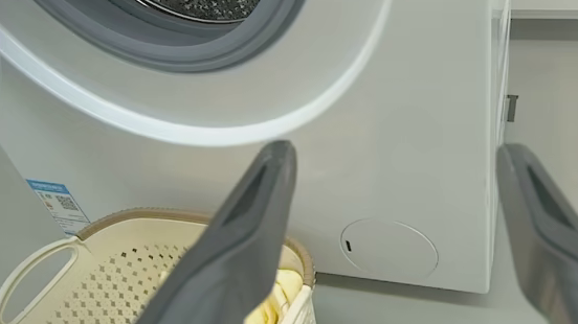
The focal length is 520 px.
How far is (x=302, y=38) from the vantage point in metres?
0.417

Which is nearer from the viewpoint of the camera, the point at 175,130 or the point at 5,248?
the point at 175,130

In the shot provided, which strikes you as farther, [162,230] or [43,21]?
[162,230]

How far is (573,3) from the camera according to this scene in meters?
0.855

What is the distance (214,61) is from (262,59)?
0.146 feet

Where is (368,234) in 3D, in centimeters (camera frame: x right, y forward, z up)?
(8.0, 52.7, -7.3)

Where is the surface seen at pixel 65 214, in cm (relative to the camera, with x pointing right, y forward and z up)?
(-27.1, 70.1, -6.3)

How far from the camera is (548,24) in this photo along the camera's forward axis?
980mm

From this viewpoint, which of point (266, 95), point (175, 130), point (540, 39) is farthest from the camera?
point (540, 39)

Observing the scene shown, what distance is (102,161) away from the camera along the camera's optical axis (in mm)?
594

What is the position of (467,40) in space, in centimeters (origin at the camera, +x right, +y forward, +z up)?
(12.4, 34.5, 8.5)

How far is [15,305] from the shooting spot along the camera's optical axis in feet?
1.744

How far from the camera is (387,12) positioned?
0.355 meters

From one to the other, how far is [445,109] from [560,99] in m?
0.516

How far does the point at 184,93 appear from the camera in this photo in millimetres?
507

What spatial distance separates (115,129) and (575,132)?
625 millimetres

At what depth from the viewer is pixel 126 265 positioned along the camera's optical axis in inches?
24.00

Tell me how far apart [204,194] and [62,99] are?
6.54 inches

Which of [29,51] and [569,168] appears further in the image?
[569,168]

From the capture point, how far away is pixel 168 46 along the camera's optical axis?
476 millimetres

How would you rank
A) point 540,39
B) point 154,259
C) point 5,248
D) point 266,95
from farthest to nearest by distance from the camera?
point 540,39 → point 5,248 → point 154,259 → point 266,95

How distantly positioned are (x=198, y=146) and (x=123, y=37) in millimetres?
121
